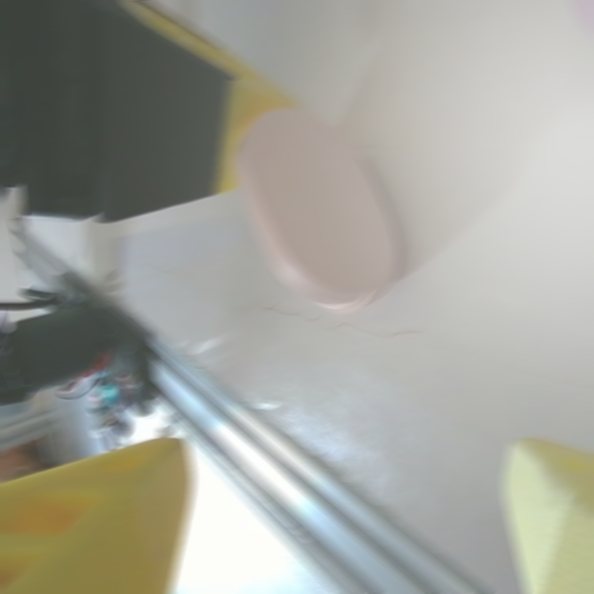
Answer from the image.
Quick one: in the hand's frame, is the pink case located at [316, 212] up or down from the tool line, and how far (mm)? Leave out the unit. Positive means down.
-26
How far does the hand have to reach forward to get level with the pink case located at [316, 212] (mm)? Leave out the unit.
64
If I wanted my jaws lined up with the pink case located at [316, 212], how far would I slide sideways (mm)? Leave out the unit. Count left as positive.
9
